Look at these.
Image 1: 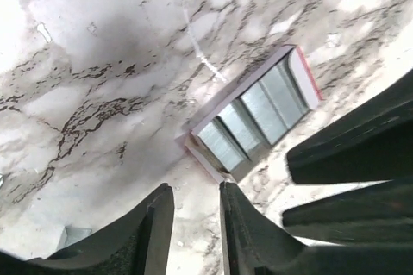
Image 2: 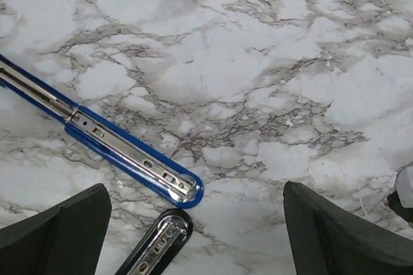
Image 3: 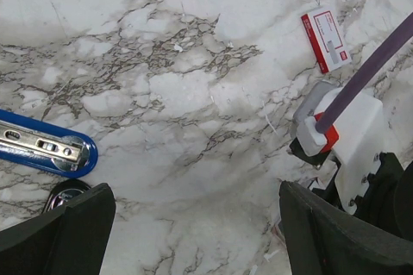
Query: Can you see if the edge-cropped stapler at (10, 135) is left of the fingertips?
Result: yes
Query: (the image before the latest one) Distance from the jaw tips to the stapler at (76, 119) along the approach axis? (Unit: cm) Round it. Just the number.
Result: 14
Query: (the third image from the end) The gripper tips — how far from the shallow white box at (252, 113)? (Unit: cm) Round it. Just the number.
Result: 5
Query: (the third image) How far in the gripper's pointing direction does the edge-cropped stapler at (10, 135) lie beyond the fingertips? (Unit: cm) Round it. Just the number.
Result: 8
